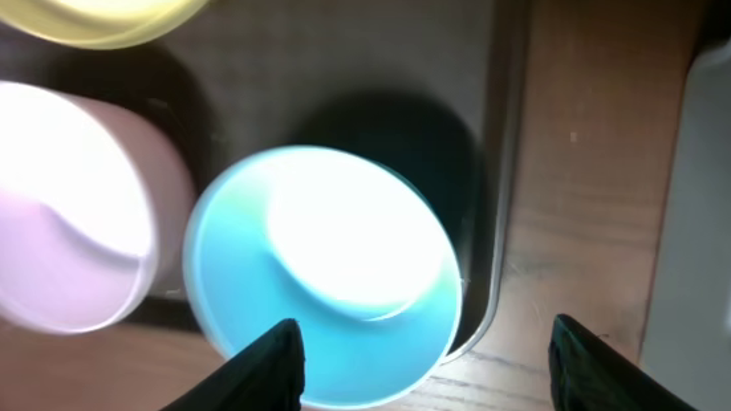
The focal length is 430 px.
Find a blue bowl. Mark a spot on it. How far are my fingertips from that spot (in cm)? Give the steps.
Where the fingertips would meet: at (416, 354), depth ≈ 9.5 cm
Blue bowl: at (373, 357), depth ≈ 20.9 cm
Forward = object depth − fingertip depth = 20.9 − 9.5 = 11.4 cm
Right of the fingertips ≈ -2.1 cm
Down from the fingertips ≈ 4.3 cm
Total distance = √(forward² + right² + down²) = √(11.4² + (-2.1)² + 4.3²) = 12.4 cm
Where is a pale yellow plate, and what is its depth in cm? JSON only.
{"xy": [90, 4], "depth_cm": 20.9}
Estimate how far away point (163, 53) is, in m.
0.213
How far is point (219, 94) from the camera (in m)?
0.213
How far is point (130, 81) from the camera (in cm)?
21.9
